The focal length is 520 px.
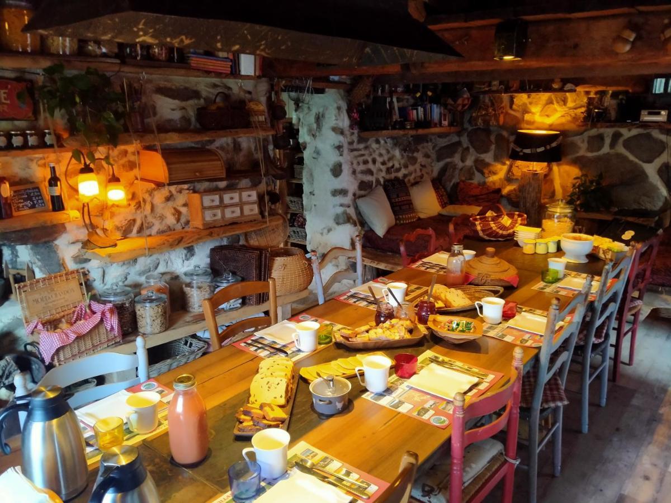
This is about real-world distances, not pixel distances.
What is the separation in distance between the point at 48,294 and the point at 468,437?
2342 millimetres

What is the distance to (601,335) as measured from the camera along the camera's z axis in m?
2.96

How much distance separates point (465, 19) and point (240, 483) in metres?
2.80

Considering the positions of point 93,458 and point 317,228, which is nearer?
point 93,458

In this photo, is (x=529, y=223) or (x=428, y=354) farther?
(x=529, y=223)

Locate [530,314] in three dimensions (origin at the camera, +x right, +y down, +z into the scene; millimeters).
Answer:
(899, 293, 2414)

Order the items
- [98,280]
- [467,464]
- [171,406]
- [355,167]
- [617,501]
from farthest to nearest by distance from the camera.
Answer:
[355,167] → [98,280] → [617,501] → [467,464] → [171,406]

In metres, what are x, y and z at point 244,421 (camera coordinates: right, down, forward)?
(-0.27, 0.51, 1.57)

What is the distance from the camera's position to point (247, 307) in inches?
138

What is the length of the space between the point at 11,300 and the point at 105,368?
1285mm

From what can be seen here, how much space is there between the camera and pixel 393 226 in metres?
5.02

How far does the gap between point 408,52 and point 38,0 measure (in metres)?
1.79

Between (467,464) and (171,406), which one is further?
(467,464)

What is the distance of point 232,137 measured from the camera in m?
3.67

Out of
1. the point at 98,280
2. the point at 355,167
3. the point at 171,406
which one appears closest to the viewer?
the point at 171,406

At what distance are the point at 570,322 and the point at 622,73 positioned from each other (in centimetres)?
220

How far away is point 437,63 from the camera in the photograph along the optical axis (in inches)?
135

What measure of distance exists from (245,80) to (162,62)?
73 centimetres

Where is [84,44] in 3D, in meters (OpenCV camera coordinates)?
(-1.30, -1.07, 2.71)

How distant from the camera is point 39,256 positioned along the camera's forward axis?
9.46ft

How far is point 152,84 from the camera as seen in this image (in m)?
3.18

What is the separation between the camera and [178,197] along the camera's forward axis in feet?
11.3

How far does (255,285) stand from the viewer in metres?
2.55
